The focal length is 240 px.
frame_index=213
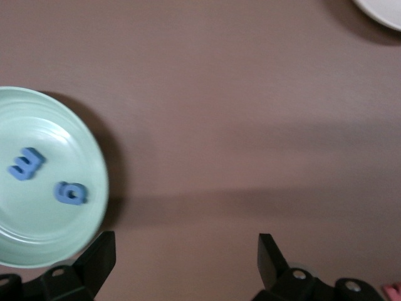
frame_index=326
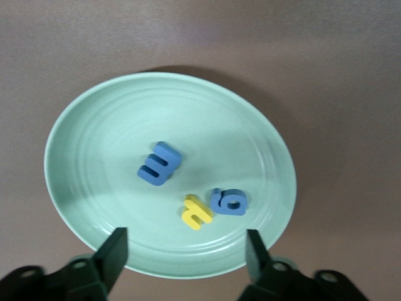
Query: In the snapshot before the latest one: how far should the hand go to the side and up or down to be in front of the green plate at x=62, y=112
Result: left 13.8 centimetres; up 9.6 centimetres
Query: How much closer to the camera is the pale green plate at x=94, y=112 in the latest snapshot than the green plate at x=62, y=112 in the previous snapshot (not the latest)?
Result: 7.8 centimetres
